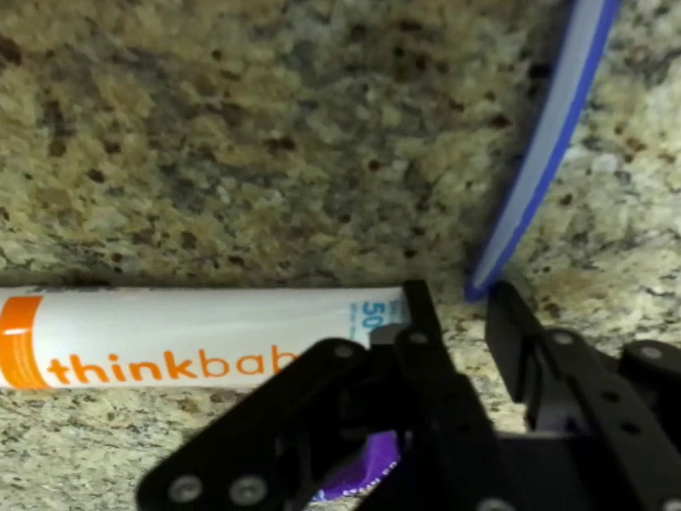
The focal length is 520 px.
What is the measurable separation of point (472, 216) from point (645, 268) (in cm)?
5.9

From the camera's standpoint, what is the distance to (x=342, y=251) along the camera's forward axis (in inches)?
6.58

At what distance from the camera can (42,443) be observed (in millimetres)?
273

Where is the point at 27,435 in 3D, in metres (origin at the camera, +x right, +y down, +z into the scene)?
(-0.156, 0.090, 0.269)

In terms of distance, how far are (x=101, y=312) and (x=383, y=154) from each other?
0.104 metres

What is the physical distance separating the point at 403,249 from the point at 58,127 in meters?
0.104

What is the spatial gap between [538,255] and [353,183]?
0.205 ft

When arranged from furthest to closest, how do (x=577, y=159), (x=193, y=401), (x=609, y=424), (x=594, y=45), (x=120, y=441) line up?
1. (x=120, y=441)
2. (x=193, y=401)
3. (x=577, y=159)
4. (x=594, y=45)
5. (x=609, y=424)

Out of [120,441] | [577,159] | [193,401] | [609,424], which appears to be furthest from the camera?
[120,441]

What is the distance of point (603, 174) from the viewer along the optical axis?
13.8cm

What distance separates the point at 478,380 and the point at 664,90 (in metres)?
0.126

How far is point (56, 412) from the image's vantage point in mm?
251

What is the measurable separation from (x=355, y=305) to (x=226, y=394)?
0.095 metres

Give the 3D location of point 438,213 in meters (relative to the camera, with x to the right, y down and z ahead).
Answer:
(0.029, -0.013, 0.153)

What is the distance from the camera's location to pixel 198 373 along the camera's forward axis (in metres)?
0.173

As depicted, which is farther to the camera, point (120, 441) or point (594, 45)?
point (120, 441)

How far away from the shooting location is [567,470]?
0.086m

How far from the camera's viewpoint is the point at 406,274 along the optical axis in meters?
0.171

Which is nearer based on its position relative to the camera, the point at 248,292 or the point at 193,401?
the point at 248,292

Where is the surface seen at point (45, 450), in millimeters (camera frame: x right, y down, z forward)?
(-153, 101, 278)

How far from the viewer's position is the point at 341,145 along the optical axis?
141 mm

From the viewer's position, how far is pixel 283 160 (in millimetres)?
146

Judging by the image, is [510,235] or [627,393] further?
[510,235]
